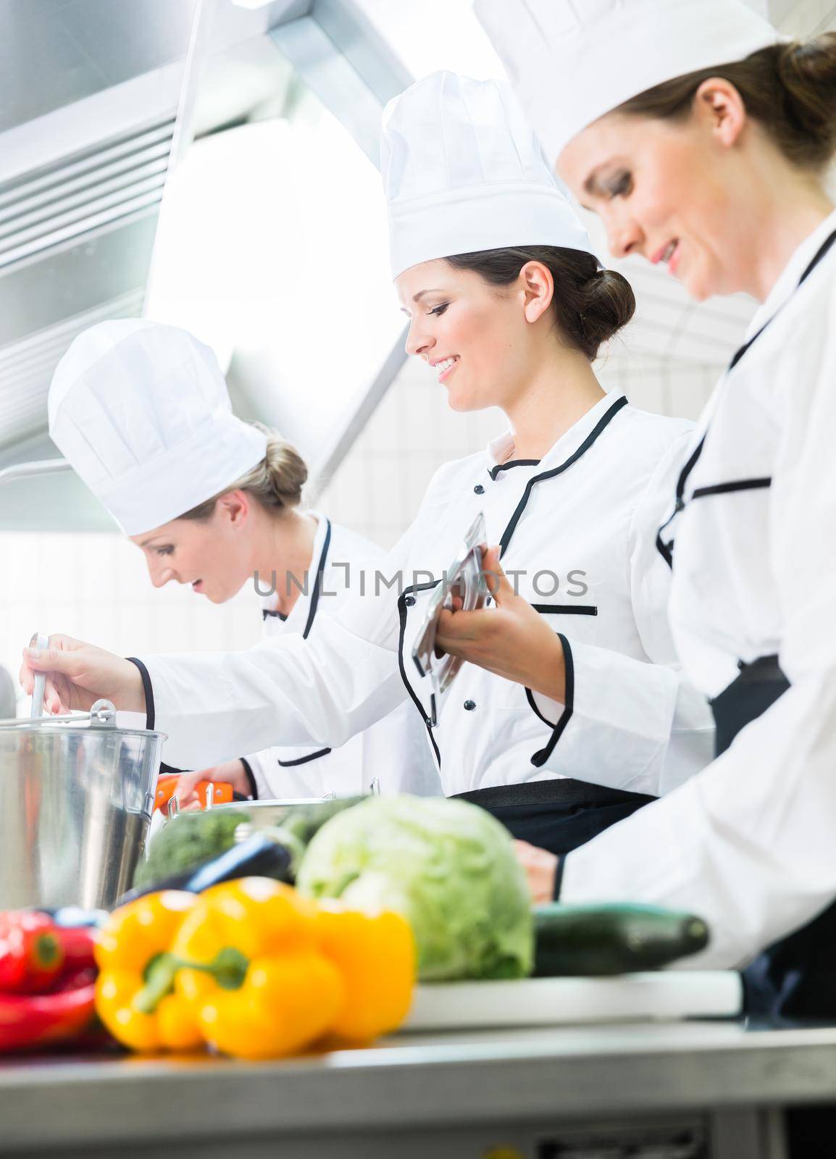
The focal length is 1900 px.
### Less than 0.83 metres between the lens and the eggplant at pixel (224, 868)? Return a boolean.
false

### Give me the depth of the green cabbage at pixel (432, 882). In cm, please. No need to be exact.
Estimated at 136 centimetres.

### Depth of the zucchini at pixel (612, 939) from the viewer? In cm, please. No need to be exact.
I'd estimate 138 centimetres.

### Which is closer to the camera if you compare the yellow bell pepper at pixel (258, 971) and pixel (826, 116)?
Should be the yellow bell pepper at pixel (258, 971).

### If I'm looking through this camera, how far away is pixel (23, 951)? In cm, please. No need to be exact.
About 133 centimetres from the camera.

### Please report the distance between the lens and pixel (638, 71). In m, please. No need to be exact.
Around 1.77 metres.

